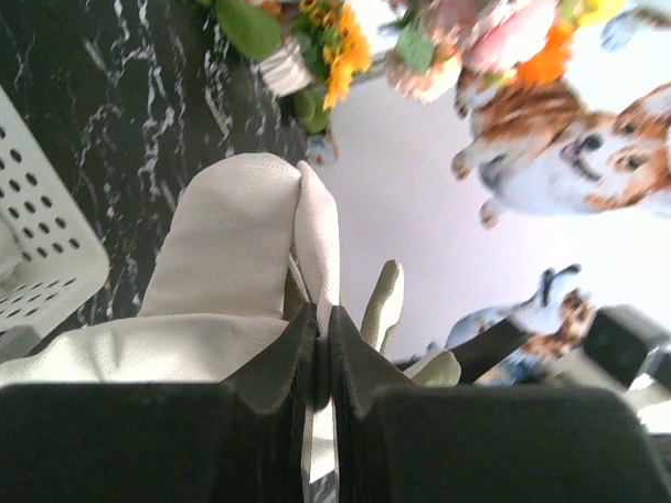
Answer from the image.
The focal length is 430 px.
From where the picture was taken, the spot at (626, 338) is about 26.9 centimeters away.
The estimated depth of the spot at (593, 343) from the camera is 29.1 centimeters.
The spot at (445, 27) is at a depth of 34.3 centimeters.
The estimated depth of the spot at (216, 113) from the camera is 55.9 centimeters.
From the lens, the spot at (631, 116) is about 66.4 centimeters away.
